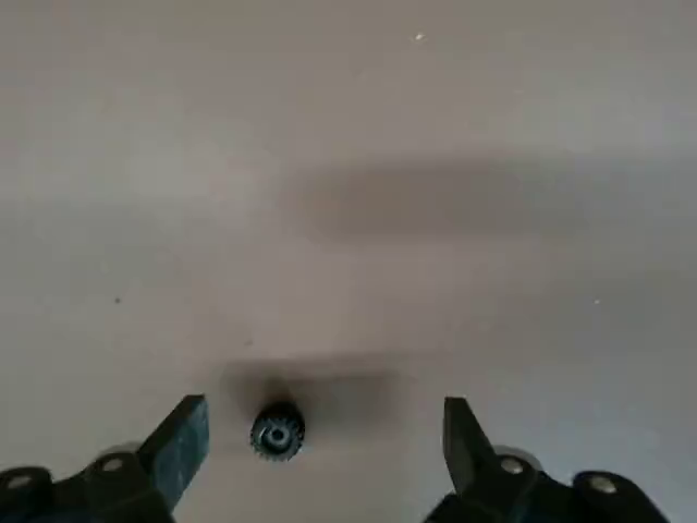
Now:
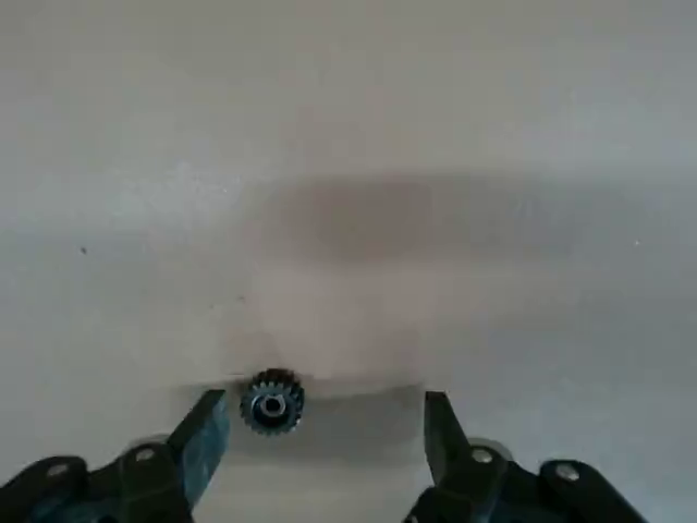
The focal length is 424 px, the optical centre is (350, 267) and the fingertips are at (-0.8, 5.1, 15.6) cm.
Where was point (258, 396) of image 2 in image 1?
[266, 428]
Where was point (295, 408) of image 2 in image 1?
[297, 437]
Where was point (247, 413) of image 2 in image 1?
[256, 442]
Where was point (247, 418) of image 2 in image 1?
[256, 446]
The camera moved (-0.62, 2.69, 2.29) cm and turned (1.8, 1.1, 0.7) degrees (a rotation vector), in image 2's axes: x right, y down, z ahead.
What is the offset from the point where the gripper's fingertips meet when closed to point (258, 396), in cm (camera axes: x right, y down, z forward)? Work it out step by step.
Same point in image 1: (266, 428)
Lens distortion: small
Corrected for the turn = (266, 428) rotated by (-1.8, -1.1, -0.7) degrees = (258, 445)
Disparity in y = 445 − 396 = 49 px
Pixels from centre = 445 − 267 = 178 px
Depth = (focal length × move down − pixels from centre × move ahead) / disparity = (424 × 2.69 − 178 × 2.29) / 49 = (1140.56 − 407.62) / 49 = 732.94 / 49 = 15.0 cm
Right of the camera = (x − centre x) × depth / focal length = (258 − 350) × 15.0 / 424 = -3.3 cm
Down from the camera = (y − centre y) × depth / focal length = (396 − 267) × 15.0 / 424 = 4.6 cm
From the fingertips = (right, down, depth) − fingertips = (-3.3, 4.6, 15.0) − (-0.8, 5.1, 15.6) = (-2.5, -0.5, -0.6) cm
Between the fingers? maybe
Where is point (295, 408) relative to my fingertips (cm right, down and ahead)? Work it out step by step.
Same point in image 1: (297, 437)
Lens distortion: small
Corrected for the turn = (297, 437) rotated by (-1.8, -1.1, -0.7) degrees = (290, 454)
Disparity in y = 454 − 408 = 46 px
Pixels from centre = 454 − 267 = 187 px
Depth = (focal length × move down − pixels from centre × move ahead) / disparity = (424 × 2.69 − 187 × 2.29) / 46 = (1140.56 − 428.23) / 46 = 712.33 / 46 = 15.5 cm
Right of the camera = (x − centre x) × depth / focal length = (295 − 350) × 15.5 / 424 = -2.0 cm
Down from the camera = (y − centre y) × depth / focal length = (408 − 267) × 15.5 / 424 = 5.2 cm
From the fingertips = (right, down, depth) − fingertips = (-2.0, 5.2, 15.5) − (-0.8, 5.1, 15.6) = (-1.2, 0.1, -0.1) cm
Between the fingers? yes
